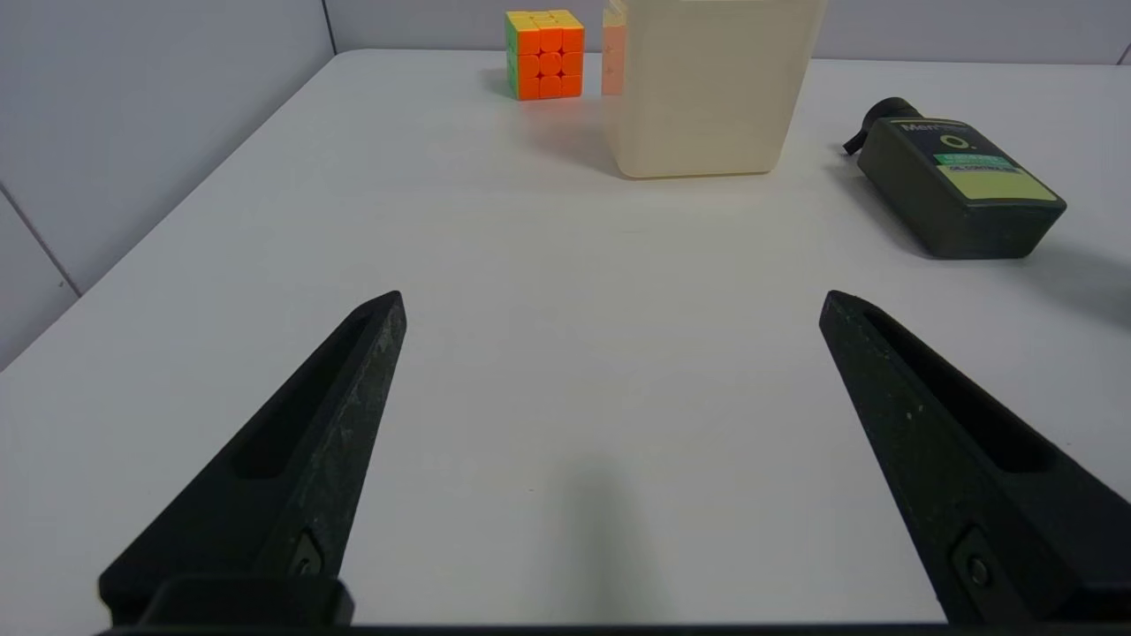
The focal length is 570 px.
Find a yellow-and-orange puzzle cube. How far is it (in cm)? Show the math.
Pixel: (543, 32)
Edge pixels: (507, 55), (583, 53)
Size in the image = sqrt((583 - 507)^2 + (55 - 53)^2) = 76 px
Physical size ≈ 6.2 cm
Distance = focal length * physical size / size in the image = 570 * 6.2 / 76 = 46.5 cm
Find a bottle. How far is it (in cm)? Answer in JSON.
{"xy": [967, 200], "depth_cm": 29.0}
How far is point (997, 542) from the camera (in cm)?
7.3
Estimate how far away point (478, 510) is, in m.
0.201
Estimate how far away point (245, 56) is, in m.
0.434
